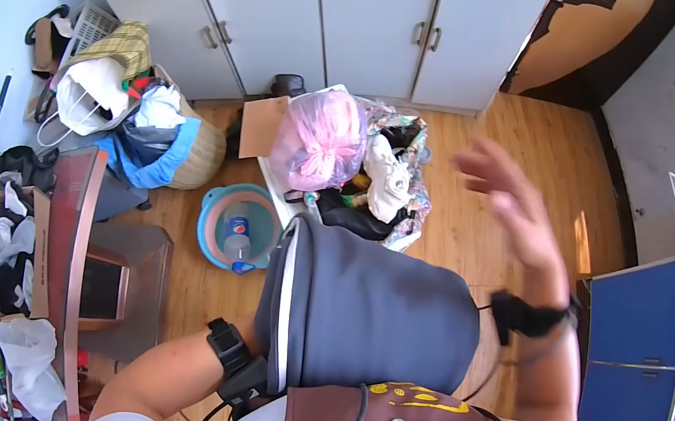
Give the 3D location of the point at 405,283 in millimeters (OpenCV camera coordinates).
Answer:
(78, 82, 345)

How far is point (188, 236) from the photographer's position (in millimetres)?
1271

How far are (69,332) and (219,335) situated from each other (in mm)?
592

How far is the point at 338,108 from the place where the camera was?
2.798 ft

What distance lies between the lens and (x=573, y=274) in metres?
1.202

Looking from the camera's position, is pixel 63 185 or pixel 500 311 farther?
pixel 63 185

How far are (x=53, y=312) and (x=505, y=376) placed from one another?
3.108ft

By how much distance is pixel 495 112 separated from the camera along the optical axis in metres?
1.473

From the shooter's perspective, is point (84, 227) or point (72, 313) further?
point (84, 227)

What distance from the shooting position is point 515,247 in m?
0.271

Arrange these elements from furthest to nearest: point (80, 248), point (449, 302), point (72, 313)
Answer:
point (80, 248)
point (72, 313)
point (449, 302)

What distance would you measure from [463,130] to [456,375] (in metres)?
1.364

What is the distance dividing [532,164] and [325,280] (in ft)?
5.040

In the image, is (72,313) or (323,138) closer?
(72,313)

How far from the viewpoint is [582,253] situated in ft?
4.037

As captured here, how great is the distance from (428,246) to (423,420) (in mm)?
1110

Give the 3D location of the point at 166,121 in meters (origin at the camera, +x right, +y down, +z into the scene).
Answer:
(-0.551, -0.308, 0.890)

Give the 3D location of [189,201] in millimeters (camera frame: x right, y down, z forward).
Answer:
(-682, -53, 1346)

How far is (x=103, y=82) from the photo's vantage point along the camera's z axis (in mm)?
755

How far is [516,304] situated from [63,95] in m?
1.221

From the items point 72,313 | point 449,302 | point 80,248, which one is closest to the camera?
point 449,302

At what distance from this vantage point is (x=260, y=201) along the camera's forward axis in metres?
1.347

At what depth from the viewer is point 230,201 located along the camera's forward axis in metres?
1.264
